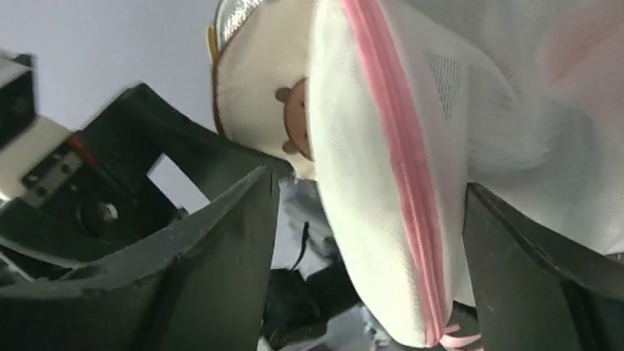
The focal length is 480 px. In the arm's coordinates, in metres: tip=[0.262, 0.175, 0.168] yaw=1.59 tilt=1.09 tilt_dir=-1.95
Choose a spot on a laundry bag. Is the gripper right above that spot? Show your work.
Laundry bag: at (562, 61)
Going straight down, the gripper lands at: (364, 189)
Error right in the picture: about 0.008 m
Error up in the picture: about 0.031 m
Picture right, in the arm's axes = (cos(yaw), sin(yaw)) = (cos(1.59), sin(1.59)) = (-0.019, 1.000)
Picture up, in the arm's axes = (-sin(yaw), cos(yaw)) = (-1.000, -0.019)
Move = error right * picture right + error up * picture up = 0.008 * (-0.019, 1.000) + 0.031 * (-1.000, -0.019) = (-0.031, 0.007) m
New position = tip + move = (0.262, 0.175) + (-0.031, 0.007) = (0.231, 0.182) m
Distance to move = sqrt((-0.031)^2 + 0.007^2) = 0.032 m
Lined up (within 0.02 m)? 0.032 >= 0.02, so no
